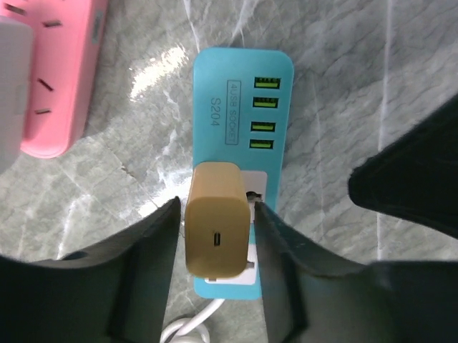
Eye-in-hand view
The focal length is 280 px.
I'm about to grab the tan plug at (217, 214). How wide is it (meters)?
0.027 m

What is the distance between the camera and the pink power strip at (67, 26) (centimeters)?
12.6 cm

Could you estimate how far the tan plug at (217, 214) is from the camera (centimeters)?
11.5 cm

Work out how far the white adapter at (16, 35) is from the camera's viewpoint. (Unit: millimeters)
107 mm

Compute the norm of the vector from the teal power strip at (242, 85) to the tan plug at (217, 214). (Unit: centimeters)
6.4 cm

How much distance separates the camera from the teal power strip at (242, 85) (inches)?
5.3 in

